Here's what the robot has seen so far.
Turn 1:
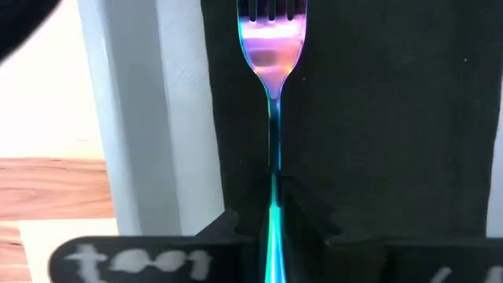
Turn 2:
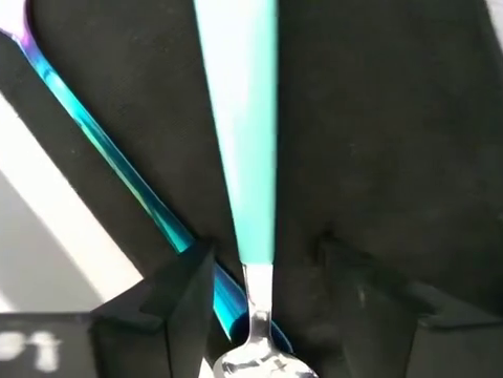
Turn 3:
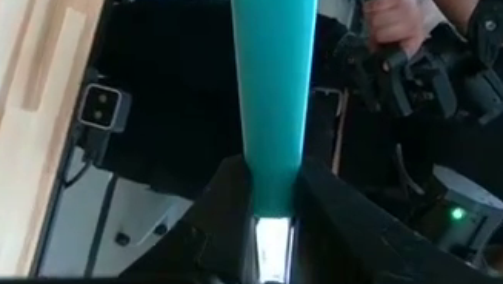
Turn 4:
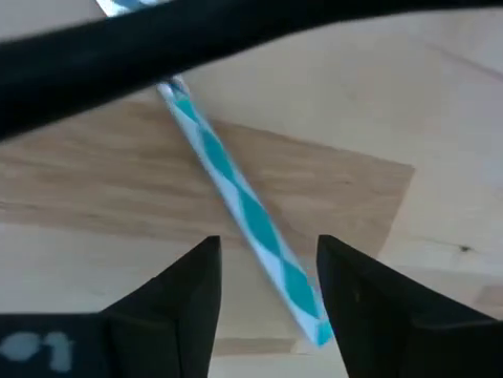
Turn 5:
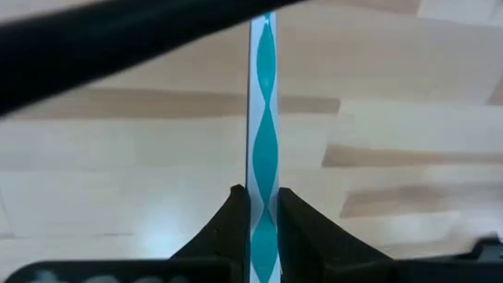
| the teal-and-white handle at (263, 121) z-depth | 10.1 centimetres |
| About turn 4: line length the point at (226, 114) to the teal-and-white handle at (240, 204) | 3.1 centimetres |
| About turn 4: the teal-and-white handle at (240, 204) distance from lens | 11.9 centimetres |
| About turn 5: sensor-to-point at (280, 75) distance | 14.9 centimetres |
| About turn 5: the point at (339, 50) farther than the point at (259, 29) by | 4.4 centimetres |
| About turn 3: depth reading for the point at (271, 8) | 7.3 centimetres |
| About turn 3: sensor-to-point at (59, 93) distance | 51.1 centimetres |
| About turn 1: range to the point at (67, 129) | 11.8 centimetres |
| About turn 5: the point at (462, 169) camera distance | 21.9 centimetres |
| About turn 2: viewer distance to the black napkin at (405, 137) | 8.9 centimetres |
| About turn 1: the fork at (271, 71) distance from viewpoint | 9.9 centimetres |
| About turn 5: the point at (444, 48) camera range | 16.5 centimetres |
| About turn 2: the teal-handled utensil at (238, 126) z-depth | 7.9 centimetres |
